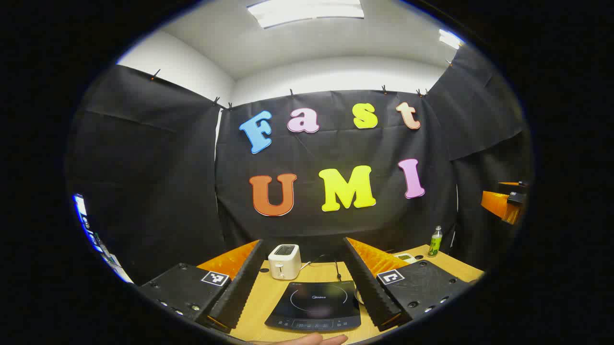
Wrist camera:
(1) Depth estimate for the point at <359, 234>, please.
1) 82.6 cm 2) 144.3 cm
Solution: 1
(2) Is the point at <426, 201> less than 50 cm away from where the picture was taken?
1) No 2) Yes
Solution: 1
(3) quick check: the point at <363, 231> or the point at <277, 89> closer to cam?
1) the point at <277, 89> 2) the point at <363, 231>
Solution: 2
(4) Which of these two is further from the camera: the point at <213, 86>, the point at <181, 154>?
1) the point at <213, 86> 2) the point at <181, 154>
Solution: 1
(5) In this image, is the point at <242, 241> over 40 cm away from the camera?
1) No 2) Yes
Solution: 2
